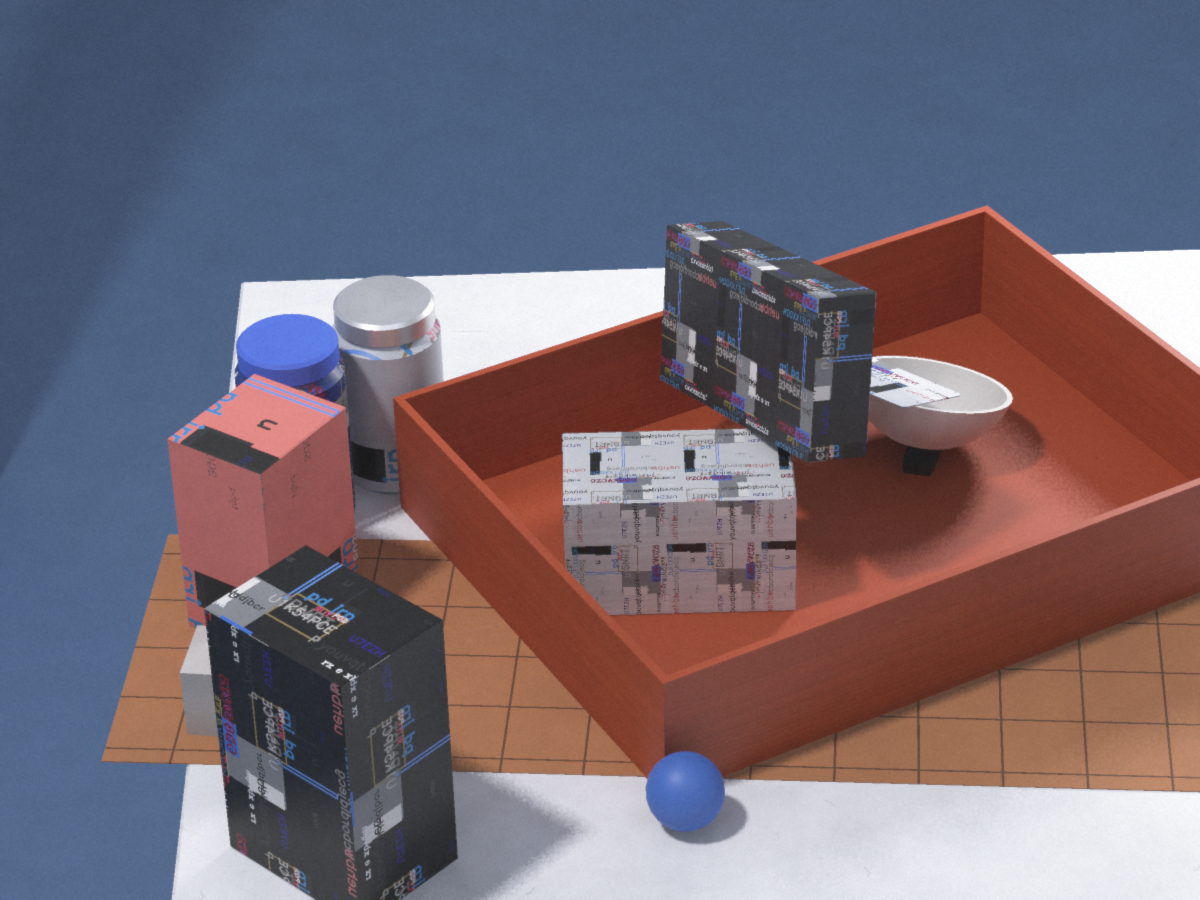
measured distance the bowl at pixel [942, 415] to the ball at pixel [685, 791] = 0.33 m
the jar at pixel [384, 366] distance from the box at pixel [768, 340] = 0.22 m
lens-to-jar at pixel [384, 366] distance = 1.96 m
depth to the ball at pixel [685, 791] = 1.74 m
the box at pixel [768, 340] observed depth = 1.88 m
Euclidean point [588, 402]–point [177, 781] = 1.05 m
